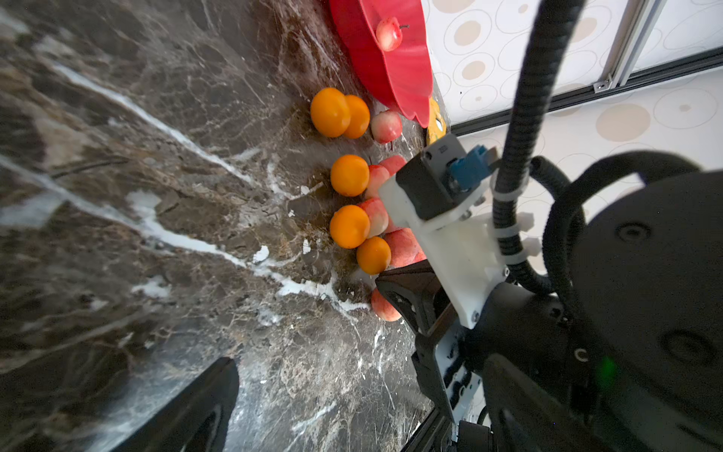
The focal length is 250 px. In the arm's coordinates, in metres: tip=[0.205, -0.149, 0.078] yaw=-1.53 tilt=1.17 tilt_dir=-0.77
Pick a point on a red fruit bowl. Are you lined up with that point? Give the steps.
Red fruit bowl: at (385, 64)
Going straight down, the gripper lands at: (236, 346)
Gap right in the picture ≈ 0.080 m
Gap up in the picture ≈ 0.201 m
Picture right, in the arm's axes = (cos(yaw), sin(yaw)) = (cos(-1.53), sin(-1.53)) = (0.041, -0.999)
Picture up, in the arm's axes = (-sin(yaw), cos(yaw)) = (0.999, 0.041)
Move = gap right × picture right + gap up × picture up = 0.080 × (0.041, -0.999) + 0.201 × (0.999, 0.041) = (0.204, -0.072) m
Goal = tip + move = (0.205, -0.149) + (0.204, -0.072) = (0.409, -0.221) m
Distance to move = √(0.204² + (-0.072)²) = 0.216 m
Lined up (within 0.02 m)? 0.216 ≥ 0.02, so no
